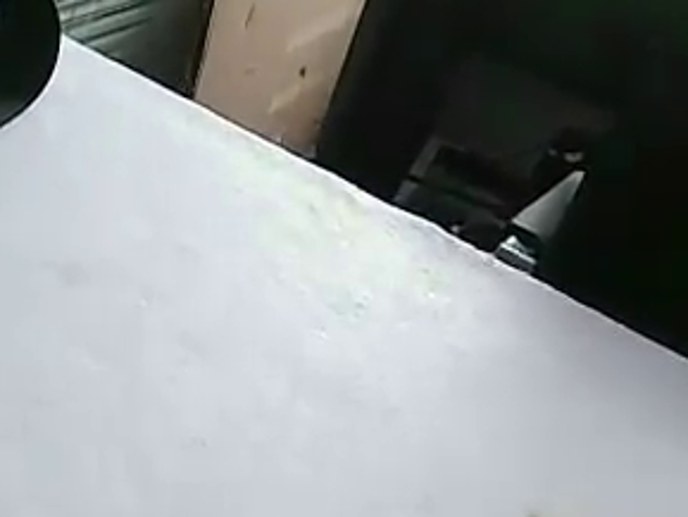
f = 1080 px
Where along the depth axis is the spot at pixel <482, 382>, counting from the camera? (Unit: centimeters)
33.2 centimeters
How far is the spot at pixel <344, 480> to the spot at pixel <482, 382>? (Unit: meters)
0.068 meters
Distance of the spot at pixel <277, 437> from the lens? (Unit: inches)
11.2 inches
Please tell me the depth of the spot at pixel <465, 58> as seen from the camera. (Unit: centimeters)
133.9 centimeters
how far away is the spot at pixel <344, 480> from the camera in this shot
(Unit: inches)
11.1 inches
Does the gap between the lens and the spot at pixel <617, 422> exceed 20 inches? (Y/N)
N
